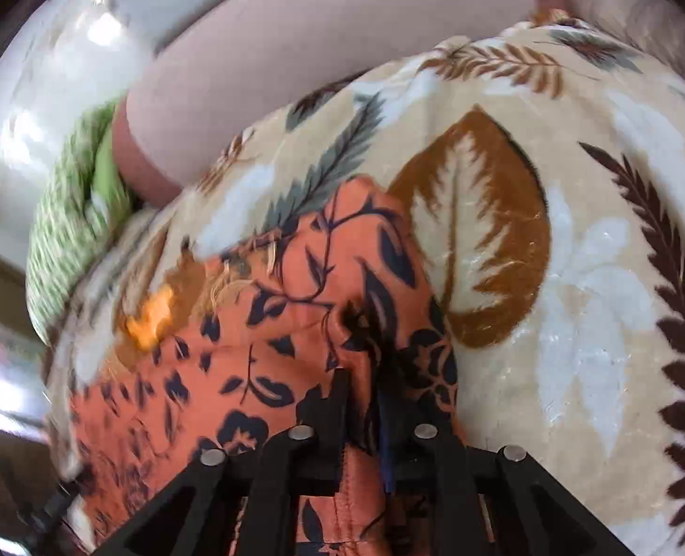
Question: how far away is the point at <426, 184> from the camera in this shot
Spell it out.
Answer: one hundred sixty-one millimetres

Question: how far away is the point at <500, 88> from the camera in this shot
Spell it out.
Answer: one hundred sixty-eight millimetres

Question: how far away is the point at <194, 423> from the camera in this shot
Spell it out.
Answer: one hundred forty-two millimetres

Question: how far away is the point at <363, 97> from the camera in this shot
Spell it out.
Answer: two hundred thirty-six millimetres

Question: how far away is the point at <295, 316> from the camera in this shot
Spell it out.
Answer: one hundred fifty-two millimetres

